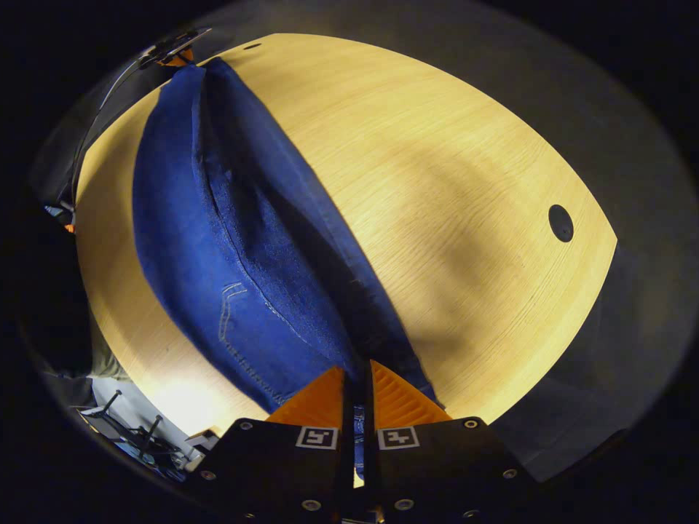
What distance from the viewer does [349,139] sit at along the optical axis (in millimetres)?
210

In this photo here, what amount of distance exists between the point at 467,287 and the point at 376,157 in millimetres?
166

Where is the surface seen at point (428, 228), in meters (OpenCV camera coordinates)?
(0.071, -0.034, 0.199)

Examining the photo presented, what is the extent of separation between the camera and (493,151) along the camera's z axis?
0.657 feet

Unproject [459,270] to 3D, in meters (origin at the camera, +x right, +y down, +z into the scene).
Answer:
(0.100, 0.008, 0.195)

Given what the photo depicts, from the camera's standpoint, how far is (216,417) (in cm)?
19.3

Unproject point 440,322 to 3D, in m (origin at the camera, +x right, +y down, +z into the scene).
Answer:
(0.083, 0.062, 0.193)

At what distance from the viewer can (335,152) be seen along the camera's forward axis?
21.0 centimetres

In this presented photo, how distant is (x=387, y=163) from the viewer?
206 millimetres

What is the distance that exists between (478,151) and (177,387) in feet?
1.609

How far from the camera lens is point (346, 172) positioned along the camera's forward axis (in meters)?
0.207

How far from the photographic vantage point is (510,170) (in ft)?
0.650

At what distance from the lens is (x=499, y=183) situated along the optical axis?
199 mm

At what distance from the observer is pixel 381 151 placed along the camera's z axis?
207 millimetres
